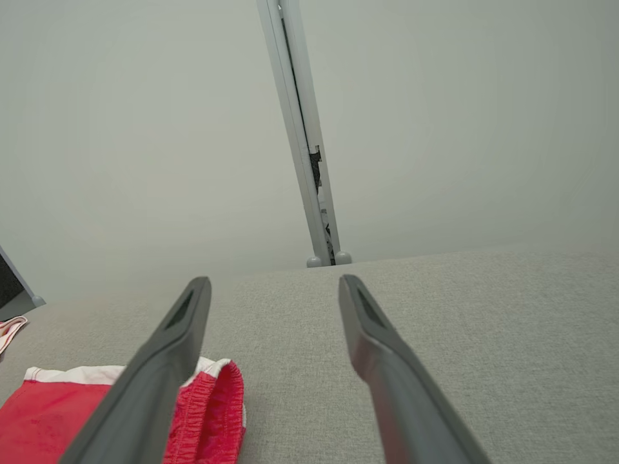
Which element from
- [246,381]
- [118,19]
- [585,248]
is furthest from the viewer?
[118,19]

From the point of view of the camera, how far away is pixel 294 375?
30.3 centimetres

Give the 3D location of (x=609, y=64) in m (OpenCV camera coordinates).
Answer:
(0.499, -0.280, 0.561)

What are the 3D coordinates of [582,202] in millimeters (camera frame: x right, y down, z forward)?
(535, -59, 677)

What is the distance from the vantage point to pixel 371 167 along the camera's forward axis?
2.270 feet

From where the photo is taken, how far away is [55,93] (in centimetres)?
65.2

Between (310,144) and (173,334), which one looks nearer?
(173,334)

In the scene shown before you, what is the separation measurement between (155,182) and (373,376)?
780mm

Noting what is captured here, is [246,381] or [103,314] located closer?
[246,381]

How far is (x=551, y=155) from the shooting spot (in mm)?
642

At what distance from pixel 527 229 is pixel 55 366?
0.877 m

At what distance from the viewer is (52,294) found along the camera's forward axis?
0.933 metres

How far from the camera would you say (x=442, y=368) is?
288mm

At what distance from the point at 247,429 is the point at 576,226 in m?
0.762

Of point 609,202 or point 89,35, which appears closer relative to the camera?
point 89,35

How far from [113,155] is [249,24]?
434mm

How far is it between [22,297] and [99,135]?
4.331 feet

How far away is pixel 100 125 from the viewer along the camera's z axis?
68.2 cm

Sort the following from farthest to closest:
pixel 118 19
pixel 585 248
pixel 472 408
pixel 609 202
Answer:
pixel 609 202 > pixel 118 19 > pixel 585 248 > pixel 472 408

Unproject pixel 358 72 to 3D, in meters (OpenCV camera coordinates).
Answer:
(0.090, -0.300, 0.609)

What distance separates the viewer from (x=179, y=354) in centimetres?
7.7

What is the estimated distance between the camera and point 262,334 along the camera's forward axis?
363mm

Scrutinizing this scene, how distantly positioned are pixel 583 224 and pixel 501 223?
0.152m
